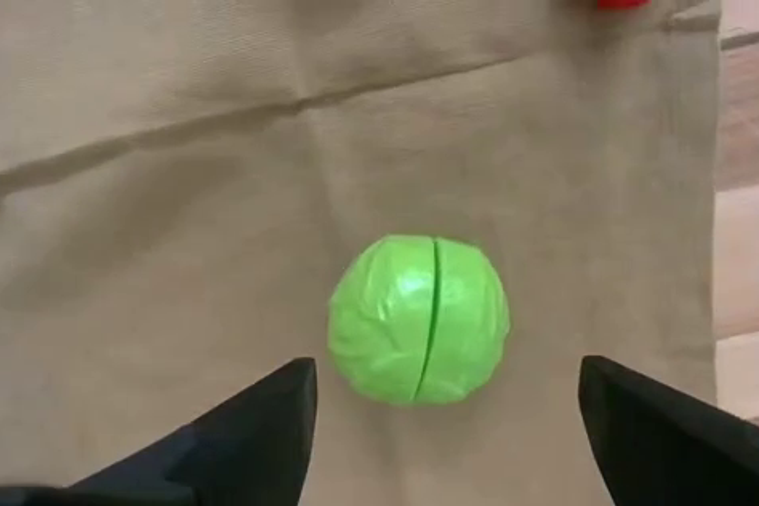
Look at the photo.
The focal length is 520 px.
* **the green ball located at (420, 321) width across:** 4.9 cm.
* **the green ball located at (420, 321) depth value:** 12.9 cm.
